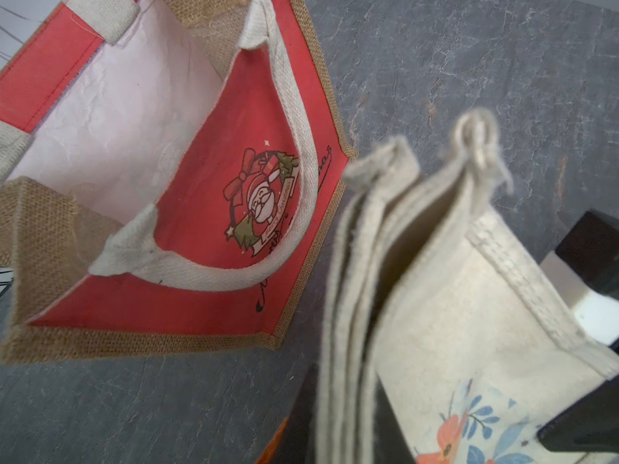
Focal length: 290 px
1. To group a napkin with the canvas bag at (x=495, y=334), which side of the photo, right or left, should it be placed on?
Right
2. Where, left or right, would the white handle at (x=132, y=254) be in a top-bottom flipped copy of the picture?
Left
